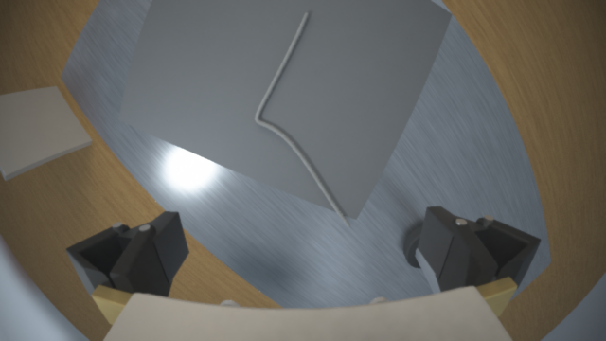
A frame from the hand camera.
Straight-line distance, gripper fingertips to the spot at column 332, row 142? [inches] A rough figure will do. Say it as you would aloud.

Eleven inches.

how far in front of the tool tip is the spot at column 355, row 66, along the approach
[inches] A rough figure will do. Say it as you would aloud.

Ten inches.

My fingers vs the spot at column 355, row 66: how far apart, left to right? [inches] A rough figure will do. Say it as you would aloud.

Three inches to the right.

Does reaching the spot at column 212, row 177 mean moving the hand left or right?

Left.

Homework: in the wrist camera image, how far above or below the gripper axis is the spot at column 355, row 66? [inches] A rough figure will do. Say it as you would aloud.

Four inches up.

